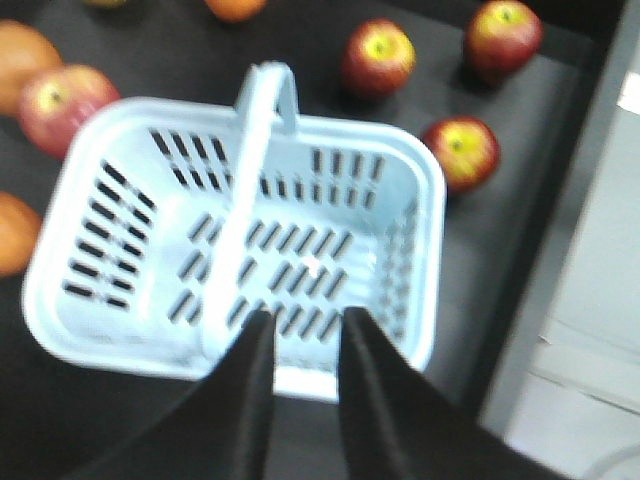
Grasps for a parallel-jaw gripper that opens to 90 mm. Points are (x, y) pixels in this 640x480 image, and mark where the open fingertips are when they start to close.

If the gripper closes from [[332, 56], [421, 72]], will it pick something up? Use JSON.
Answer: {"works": true}

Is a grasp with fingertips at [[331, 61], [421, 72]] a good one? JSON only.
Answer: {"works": true}

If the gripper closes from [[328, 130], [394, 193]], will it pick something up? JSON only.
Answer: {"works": false, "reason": "misses"}

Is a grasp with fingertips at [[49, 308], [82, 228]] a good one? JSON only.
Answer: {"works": false, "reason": "too_narrow"}

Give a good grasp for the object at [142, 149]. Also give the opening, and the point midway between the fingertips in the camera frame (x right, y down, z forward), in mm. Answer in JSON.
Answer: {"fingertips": [[201, 262], [256, 304]], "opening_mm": 38, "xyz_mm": [-43, 34, 264]}

